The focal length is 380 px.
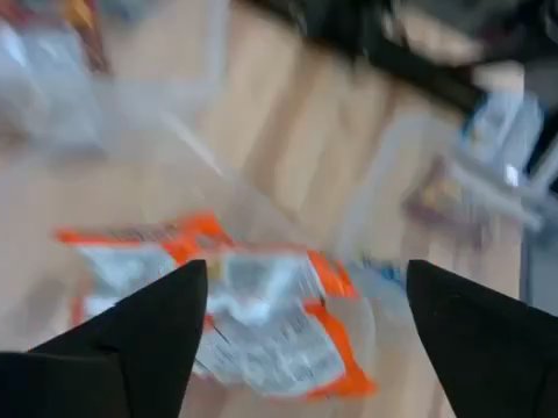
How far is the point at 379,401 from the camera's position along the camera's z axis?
0.394m

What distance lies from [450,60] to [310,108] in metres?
0.244

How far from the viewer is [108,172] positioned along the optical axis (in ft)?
1.379

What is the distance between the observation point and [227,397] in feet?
1.161

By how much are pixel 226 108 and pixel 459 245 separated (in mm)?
369

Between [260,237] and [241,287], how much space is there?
0.195 meters

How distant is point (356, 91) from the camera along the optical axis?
593mm

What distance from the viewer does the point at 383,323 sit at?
43.5cm

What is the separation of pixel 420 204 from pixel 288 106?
23.1 cm

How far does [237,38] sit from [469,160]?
1.286ft

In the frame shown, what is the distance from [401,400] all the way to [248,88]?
1.427ft

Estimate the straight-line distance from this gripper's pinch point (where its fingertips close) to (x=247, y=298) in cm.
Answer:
14.8

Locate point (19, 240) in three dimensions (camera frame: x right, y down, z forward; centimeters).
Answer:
(-25.6, 3.1, 36.3)

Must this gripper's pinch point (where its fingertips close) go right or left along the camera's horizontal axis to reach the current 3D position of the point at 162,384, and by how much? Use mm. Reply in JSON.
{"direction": "left", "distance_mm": 32}

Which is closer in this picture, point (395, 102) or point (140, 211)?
point (140, 211)

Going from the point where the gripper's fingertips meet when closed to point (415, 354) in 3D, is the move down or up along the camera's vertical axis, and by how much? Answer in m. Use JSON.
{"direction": "down", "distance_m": 0.146}

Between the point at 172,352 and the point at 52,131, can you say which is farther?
the point at 52,131

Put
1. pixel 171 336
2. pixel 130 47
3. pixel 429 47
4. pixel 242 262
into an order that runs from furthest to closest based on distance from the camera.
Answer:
pixel 429 47
pixel 130 47
pixel 242 262
pixel 171 336

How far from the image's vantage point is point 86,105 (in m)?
0.389

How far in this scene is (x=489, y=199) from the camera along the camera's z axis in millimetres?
540

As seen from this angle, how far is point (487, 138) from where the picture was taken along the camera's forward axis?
536 mm

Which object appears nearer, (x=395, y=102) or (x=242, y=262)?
(x=242, y=262)

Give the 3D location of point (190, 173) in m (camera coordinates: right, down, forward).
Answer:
(-0.108, -0.043, 0.453)

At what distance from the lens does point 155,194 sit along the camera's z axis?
42.8cm

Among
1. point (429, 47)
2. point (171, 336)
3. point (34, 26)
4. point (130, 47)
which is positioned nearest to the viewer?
point (171, 336)

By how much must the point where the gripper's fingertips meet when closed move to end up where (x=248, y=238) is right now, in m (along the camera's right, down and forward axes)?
(-0.045, 0.014, 0.329)

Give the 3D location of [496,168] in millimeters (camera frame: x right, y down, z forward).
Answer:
(307, -56, 532)
